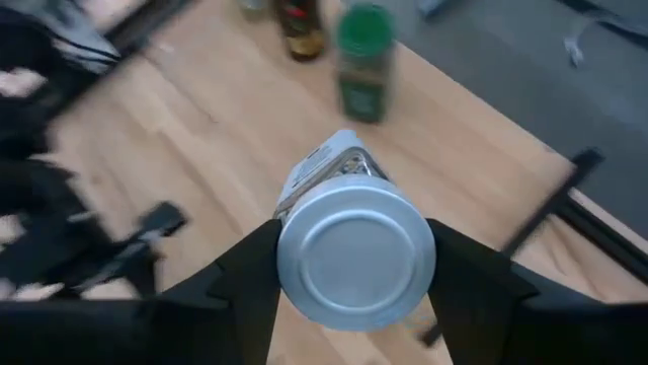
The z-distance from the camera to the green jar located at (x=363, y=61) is 24 centimeters.
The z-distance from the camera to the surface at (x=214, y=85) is 36 centimeters.
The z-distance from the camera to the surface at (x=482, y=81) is 125 centimeters.
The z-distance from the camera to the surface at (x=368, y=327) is 9 centimeters.
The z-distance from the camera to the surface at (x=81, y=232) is 27 centimeters.
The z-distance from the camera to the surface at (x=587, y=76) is 120 centimeters.
